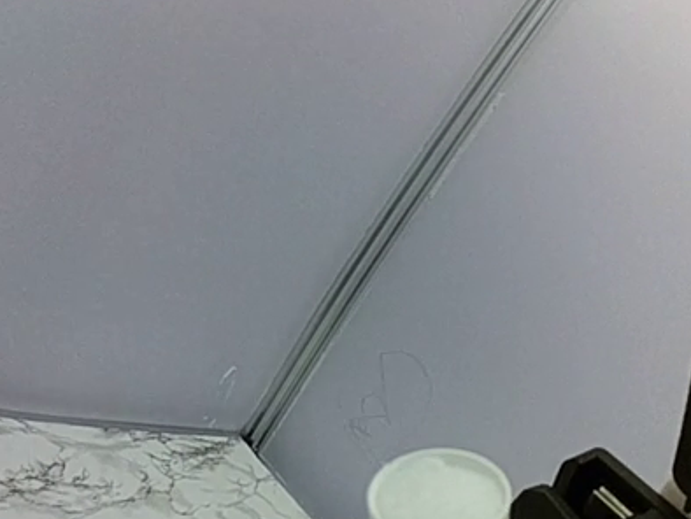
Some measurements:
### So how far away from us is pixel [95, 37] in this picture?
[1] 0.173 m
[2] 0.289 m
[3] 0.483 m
[3]

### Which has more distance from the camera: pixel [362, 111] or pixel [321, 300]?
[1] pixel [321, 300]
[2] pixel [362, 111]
[1]

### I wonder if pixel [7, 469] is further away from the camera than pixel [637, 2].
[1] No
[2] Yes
[1]

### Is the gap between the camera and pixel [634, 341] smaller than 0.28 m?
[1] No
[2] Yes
[1]

